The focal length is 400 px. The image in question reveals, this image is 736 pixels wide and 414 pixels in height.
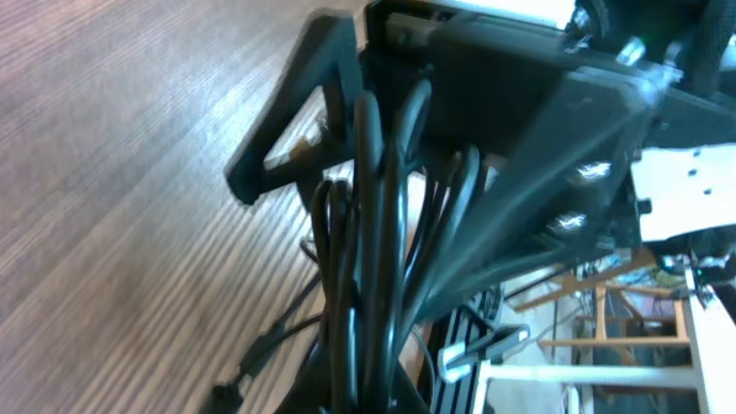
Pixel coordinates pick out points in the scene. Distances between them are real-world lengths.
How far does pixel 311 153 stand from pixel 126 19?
0.588 ft

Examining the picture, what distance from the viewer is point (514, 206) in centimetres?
10.2

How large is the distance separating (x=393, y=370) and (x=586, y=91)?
0.291 ft

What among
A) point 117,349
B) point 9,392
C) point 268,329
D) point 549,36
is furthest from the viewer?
point 268,329

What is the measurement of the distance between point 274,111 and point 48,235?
145mm

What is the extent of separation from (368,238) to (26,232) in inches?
7.65

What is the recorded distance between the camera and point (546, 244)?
13.4cm

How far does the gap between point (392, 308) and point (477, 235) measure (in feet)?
0.11

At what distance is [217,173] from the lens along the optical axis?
26.4cm

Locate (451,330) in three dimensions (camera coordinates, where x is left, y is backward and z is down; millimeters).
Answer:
(-76, -365, 113)

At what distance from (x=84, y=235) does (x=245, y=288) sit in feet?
0.31

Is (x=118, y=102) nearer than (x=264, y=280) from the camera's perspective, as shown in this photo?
Yes

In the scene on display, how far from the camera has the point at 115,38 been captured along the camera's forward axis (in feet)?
0.79

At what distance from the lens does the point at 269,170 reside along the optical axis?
0.15 meters

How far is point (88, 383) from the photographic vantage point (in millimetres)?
188

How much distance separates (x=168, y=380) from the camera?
21.3 centimetres

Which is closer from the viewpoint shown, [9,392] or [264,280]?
[9,392]

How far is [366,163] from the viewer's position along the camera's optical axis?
9.2cm

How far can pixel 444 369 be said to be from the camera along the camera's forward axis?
0.34 m

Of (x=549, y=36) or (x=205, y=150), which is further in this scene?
(x=205, y=150)

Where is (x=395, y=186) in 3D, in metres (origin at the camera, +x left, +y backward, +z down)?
(-0.006, -0.087, -0.004)

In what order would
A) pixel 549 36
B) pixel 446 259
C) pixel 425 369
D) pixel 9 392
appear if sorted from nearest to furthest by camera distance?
pixel 446 259, pixel 549 36, pixel 9 392, pixel 425 369

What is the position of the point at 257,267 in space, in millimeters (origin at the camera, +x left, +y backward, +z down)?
(75, -267, 41)
